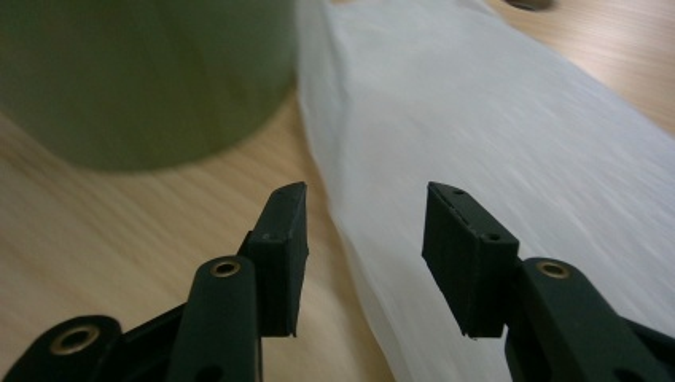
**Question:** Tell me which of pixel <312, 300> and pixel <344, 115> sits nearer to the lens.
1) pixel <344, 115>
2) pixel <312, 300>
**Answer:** 2) pixel <312, 300>

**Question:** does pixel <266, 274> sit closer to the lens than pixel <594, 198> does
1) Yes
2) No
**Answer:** 1) Yes

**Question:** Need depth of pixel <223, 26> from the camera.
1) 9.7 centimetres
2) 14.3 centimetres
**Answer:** 2) 14.3 centimetres

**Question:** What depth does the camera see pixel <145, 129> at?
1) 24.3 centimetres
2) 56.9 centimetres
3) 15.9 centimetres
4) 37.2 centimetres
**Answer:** 3) 15.9 centimetres

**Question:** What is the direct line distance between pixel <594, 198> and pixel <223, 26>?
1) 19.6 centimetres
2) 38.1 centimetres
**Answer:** 1) 19.6 centimetres

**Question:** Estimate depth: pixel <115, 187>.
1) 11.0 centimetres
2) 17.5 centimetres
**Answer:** 2) 17.5 centimetres

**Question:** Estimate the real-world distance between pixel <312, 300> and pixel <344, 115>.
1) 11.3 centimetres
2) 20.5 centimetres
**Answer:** 1) 11.3 centimetres

